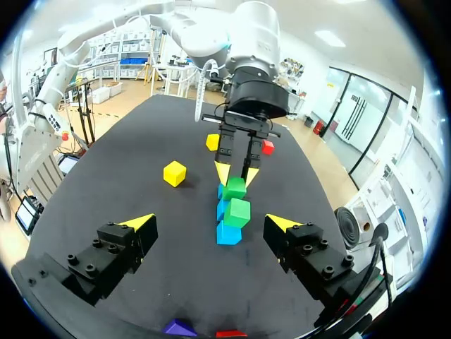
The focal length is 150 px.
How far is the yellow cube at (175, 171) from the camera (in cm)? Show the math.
Actual span ~ 4.1 cm
Edge pixels: (166, 181), (182, 165)
Span in pixels = sqrt((182 - 166)**2 + (181 - 165)**2) = 23 px
Distance = focal length * actual span / span in pixels = 150 * 4.1 / 23 = 26.7 cm
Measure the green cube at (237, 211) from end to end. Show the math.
Actual span ~ 4.1 cm
Edge pixels: (234, 227), (241, 199)
Span in pixels = sqrt((241 - 234)**2 + (227 - 199)**2) = 29 px
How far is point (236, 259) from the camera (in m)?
0.19
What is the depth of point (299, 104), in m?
3.86
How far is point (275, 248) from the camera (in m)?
0.08
